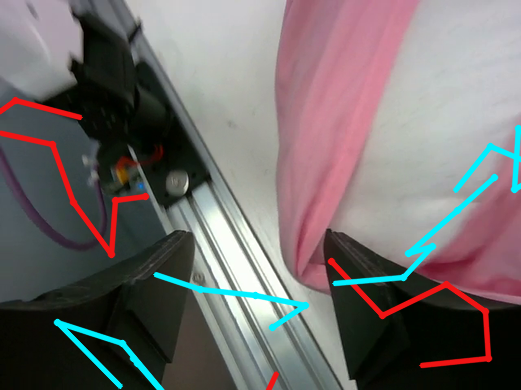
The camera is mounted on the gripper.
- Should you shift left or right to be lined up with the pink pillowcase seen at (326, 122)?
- right
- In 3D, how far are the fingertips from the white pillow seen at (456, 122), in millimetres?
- 120 mm
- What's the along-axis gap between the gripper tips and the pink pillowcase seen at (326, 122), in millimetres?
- 71 mm
